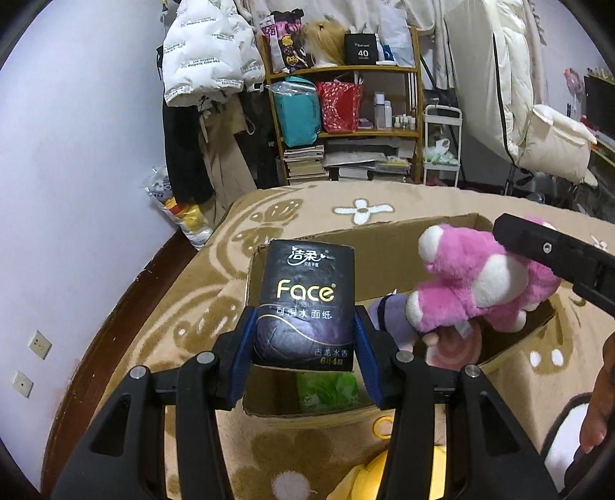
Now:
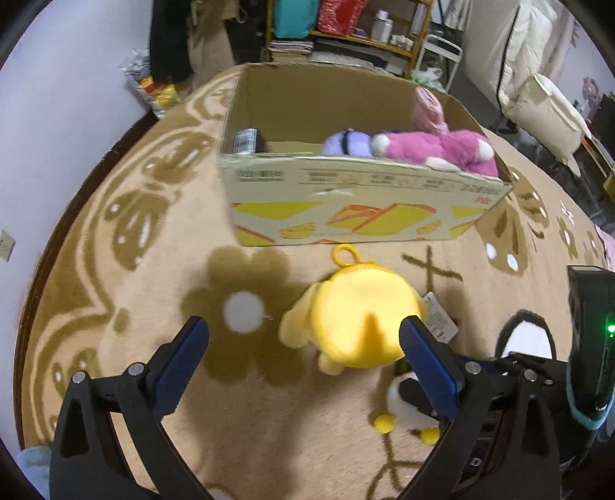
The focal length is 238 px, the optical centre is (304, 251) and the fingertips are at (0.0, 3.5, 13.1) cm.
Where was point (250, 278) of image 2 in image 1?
[294, 459]
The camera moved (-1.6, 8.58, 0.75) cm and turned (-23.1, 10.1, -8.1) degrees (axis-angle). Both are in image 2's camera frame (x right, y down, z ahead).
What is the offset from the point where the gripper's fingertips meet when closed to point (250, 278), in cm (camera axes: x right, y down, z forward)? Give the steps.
Same point in image 1: (294, 459)
Lens distortion: too large to triangulate
Depth by eye ~ 19.7 cm
Right of the camera = (x - centre x) * depth / focal length = (250 - 304) * 19.7 / 238 = -4.5 cm
Down from the camera = (y - centre y) * depth / focal length = (278 - 251) * 19.7 / 238 = 2.2 cm
From the fingertips = (right, down, depth) - fingertips = (-4.5, 2.2, 19.7) - (0.0, 3.5, 13.1) = (-4.5, -1.3, 6.6) cm
If I closed now, would that point be between the fingertips? no
